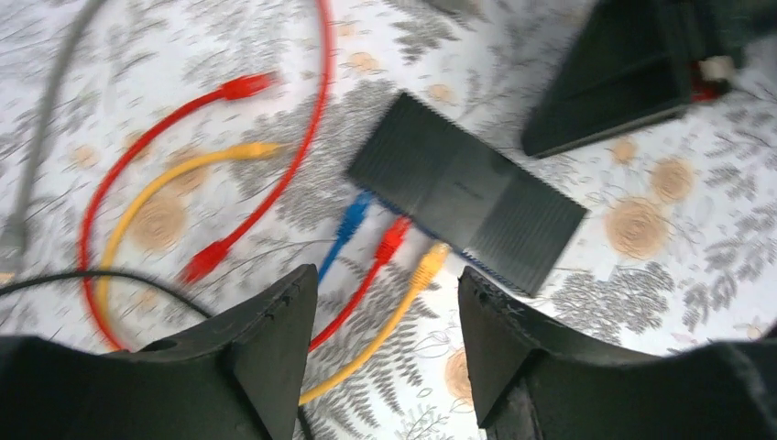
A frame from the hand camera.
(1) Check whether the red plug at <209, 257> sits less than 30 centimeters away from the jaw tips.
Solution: Yes
